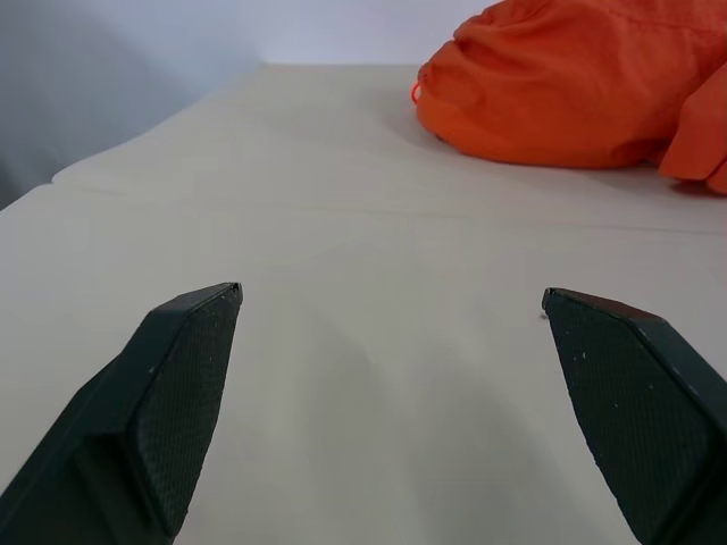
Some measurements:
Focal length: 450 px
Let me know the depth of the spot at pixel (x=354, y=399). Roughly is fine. That's 146 millimetres.
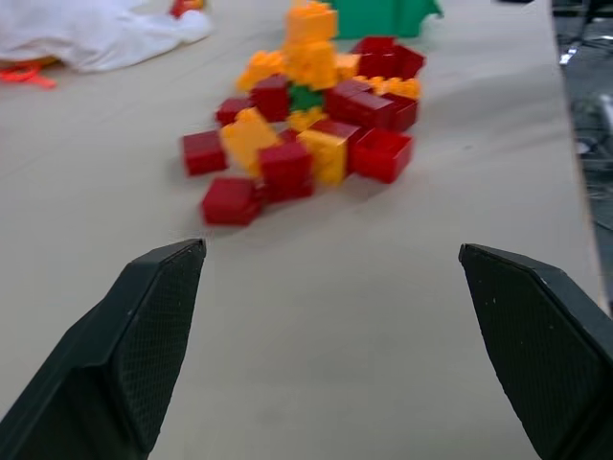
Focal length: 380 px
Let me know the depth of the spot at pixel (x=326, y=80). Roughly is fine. That's 298 millimetres.
